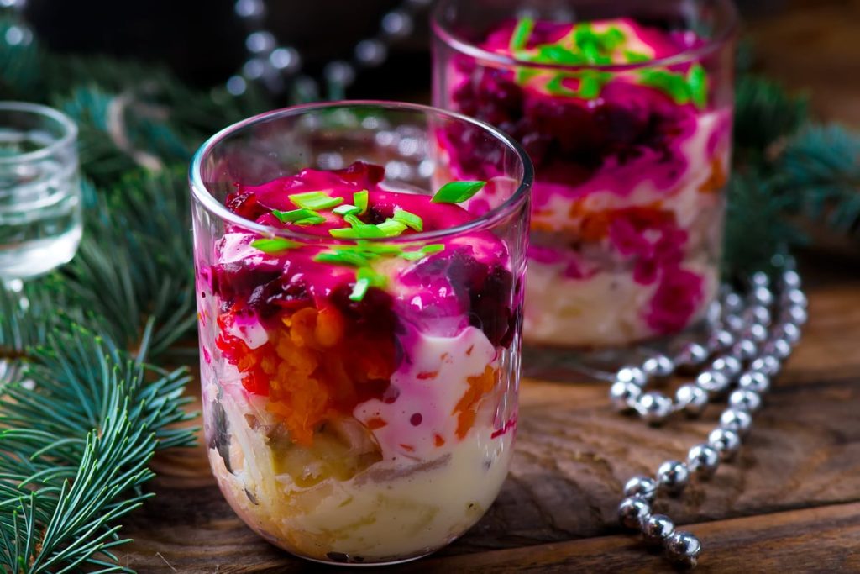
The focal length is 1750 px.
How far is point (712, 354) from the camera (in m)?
0.521
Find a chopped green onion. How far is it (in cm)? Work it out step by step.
Position in the image: (458, 191)
Edge pixels: (431, 200), (486, 184)
Span in pixels = √((486 - 431)² + (200 - 184)²) = 57 px
Real span ≈ 1.4 cm
Distance = focal length × real span / span in pixels = 1750 × 1.4 / 57 = 43.0 cm
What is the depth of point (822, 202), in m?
0.574
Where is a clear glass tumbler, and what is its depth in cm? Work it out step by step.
Position in the image: (359, 323)
Edge pixels: (355, 102), (362, 560)
Span in pixels = √((362 - 355)² + (560 - 102)²) = 458 px
Real span ≈ 10.4 cm
Distance = focal length × real span / span in pixels = 1750 × 10.4 / 458 = 39.7 cm
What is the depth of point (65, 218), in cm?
53.2
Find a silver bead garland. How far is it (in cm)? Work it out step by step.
Position in the image: (713, 375)
Edge pixels: (638, 530), (785, 259)
Span in pixels = √((785 - 638)² + (530 - 259)²) = 308 px
Real span ≈ 8.8 cm
Distance = focal length × real span / span in pixels = 1750 × 8.8 / 308 = 50.0 cm
